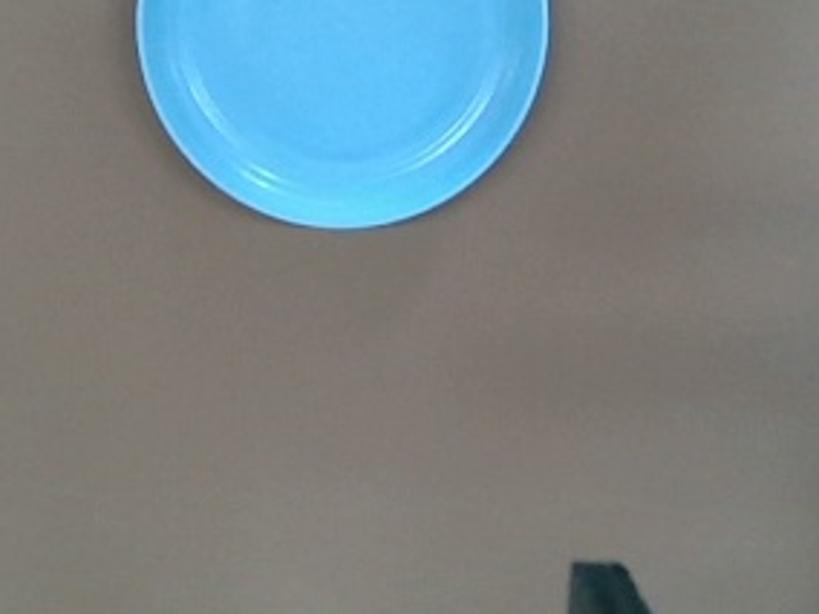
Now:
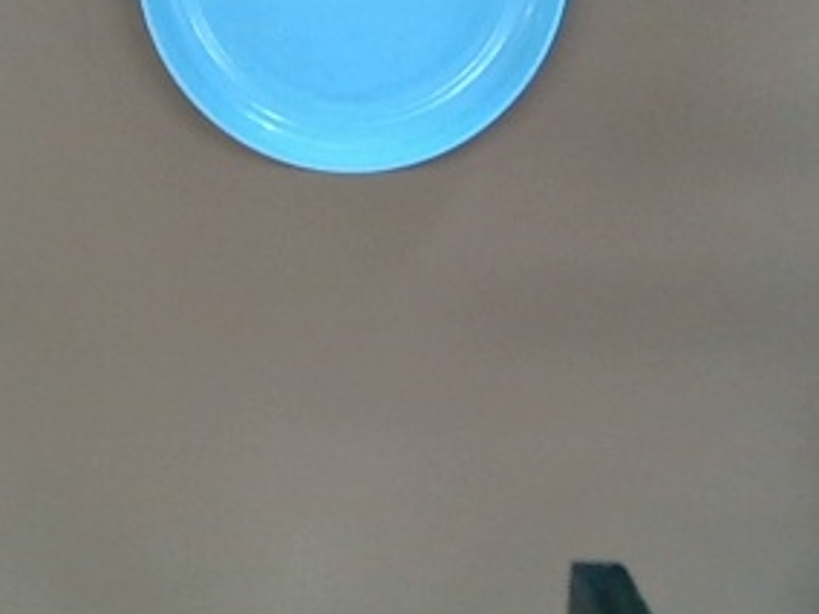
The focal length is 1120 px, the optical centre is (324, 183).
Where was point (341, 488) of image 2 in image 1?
[339, 540]
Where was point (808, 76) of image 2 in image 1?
[780, 130]
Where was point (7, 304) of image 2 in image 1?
[12, 360]
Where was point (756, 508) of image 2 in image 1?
[748, 556]
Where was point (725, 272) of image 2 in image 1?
[707, 321]
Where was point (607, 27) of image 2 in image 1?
[585, 86]
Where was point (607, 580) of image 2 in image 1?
on the gripper
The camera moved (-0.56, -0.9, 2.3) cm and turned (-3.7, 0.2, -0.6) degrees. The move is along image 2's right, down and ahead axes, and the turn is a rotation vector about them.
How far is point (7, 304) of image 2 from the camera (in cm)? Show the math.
Same point in image 1: (12, 360)
Lens distortion: small
With the camera's turn undone = (12, 360) rotated by (3.7, -0.2, 0.6) degrees = (9, 283)
Shift in y = 283 − 304 = -21 px
Pixels from centre = 283 − 183 = 100 px
Depth = (focal length × move down − pixels from centre × move ahead) ÷ shift = (1120 × (-0.9) − 100 × 2.3) ÷ (-21) = (-1008 − 230) ÷ (-21) = -1238 ÷ (-21) = 59.0 cm
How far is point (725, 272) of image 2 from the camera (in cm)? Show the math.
Same point in image 1: (707, 321)
Lens distortion: small
With the camera's turn undone = (707, 321) rotated by (3.7, -0.2, 0.6) degrees = (699, 252)
Shift in x = 699 − 725 = -26 px
Pixels from centre = 699 − 324 = 375 px
Depth = (focal length × move right − pixels from centre × move ahead) ÷ shift = (1120 × (-0.56) − 375 × 2.3) ÷ (-26) = (-627.2 − 862.5) ÷ (-26) = -1489.7 ÷ (-26) = 57.3 cm
